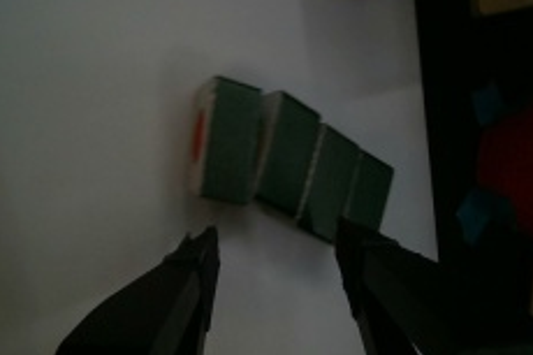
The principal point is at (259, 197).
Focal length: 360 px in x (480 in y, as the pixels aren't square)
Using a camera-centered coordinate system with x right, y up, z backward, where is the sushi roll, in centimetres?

[1.7, 1.2, -15.8]

